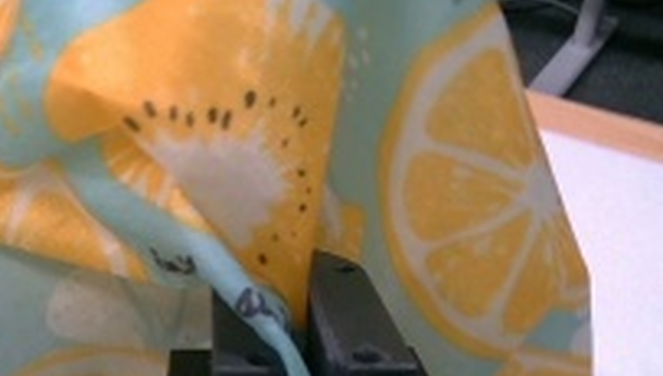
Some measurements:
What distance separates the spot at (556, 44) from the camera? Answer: roughly 170.6 cm
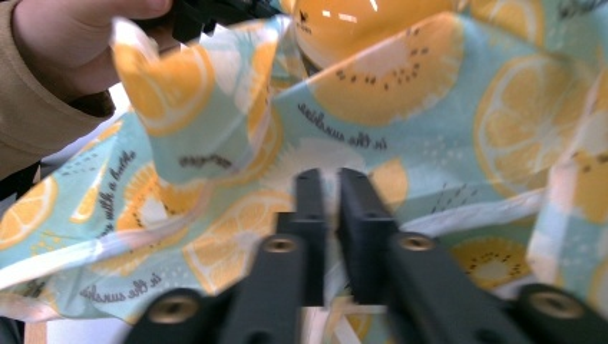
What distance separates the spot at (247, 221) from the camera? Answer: roughly 12.4 cm
